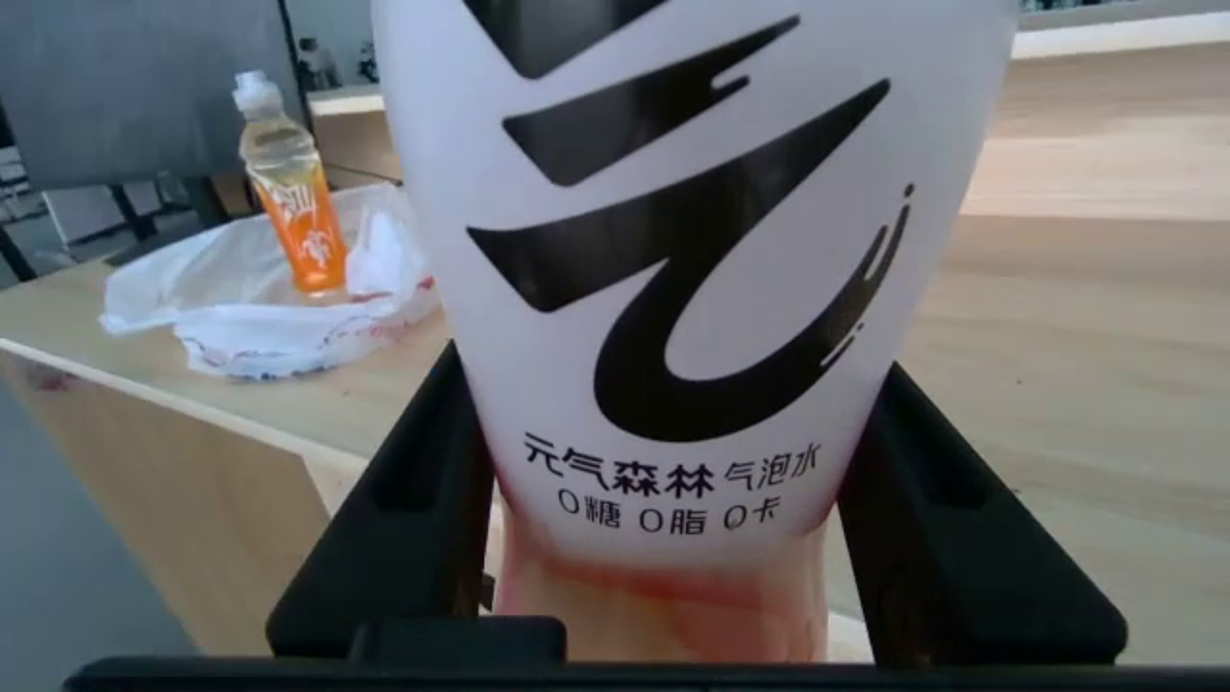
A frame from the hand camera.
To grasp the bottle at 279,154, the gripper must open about 0.062 m.
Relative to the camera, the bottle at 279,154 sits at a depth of 0.594 m.
